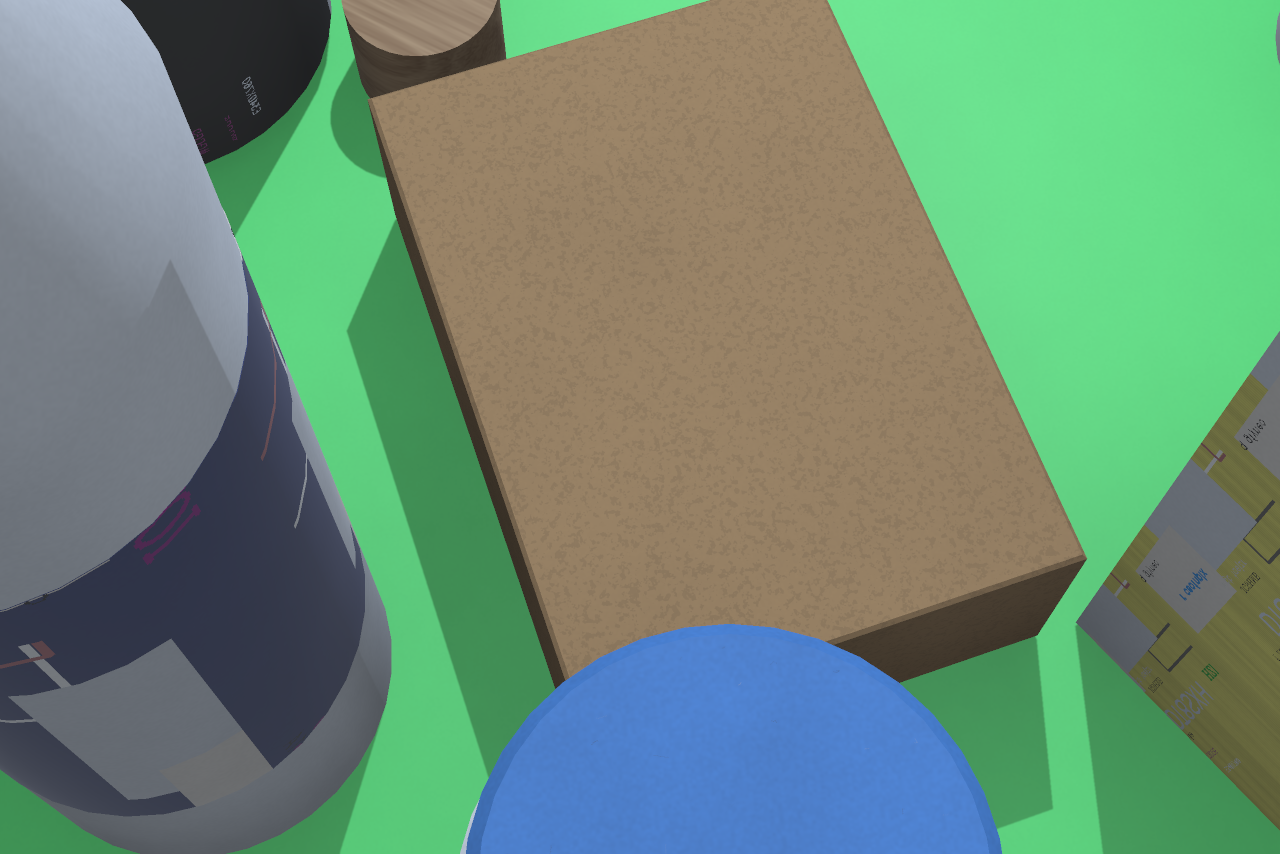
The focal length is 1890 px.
Work out which of the cylinder at (x=421, y=40) and pixel (x=668, y=357) is closer to the camera.
Answer:
Pixel (x=668, y=357)
Distance, the box at (x=719, y=347) to pixel (x=518, y=762)?
Answer:
13.1 cm
Camera-wise, pixel (x=95, y=721) or the box at (x=719, y=347), which is closer?
Answer:
Pixel (x=95, y=721)
